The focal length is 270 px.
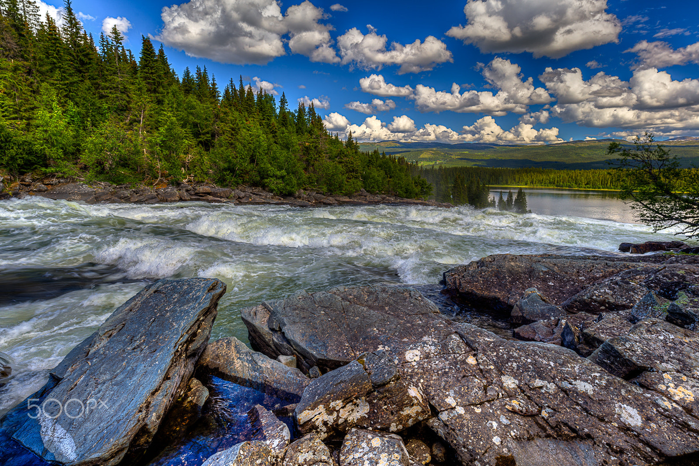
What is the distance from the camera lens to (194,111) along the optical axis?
64812 millimetres

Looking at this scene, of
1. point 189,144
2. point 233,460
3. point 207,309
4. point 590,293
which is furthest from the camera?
point 189,144

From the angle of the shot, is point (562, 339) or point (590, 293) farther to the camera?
point (590, 293)

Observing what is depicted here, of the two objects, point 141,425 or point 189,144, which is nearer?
point 141,425

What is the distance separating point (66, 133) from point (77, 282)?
145 feet

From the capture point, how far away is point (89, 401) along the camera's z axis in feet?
12.2

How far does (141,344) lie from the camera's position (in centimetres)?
446

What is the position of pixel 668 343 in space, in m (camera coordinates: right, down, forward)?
(4.75, 1.65, 4.01)

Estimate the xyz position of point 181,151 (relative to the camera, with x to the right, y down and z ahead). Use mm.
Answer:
(-30364, -14806, 48875)

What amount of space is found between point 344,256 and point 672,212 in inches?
579

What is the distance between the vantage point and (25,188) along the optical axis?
31.1 meters

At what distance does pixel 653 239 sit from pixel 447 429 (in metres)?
30.0

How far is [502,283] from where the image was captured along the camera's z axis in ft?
28.6

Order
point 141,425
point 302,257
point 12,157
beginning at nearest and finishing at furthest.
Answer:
1. point 141,425
2. point 302,257
3. point 12,157

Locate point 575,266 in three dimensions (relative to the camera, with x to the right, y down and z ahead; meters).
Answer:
(7.34, 1.08, 8.77)

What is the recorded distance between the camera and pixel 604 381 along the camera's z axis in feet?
12.1

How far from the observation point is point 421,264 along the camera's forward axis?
13.5 metres

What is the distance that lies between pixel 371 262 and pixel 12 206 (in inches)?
1216

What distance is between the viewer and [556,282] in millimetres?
8383

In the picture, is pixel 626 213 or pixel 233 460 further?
pixel 626 213

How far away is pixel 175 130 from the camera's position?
48656 mm

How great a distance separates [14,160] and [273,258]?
42810mm

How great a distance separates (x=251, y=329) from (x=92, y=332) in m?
4.68
